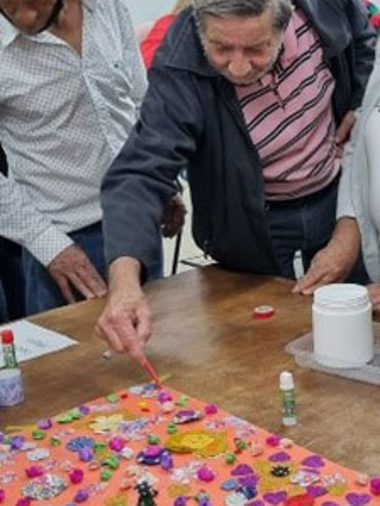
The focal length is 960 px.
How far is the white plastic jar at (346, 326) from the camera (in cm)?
147.9
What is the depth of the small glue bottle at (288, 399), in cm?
132.5
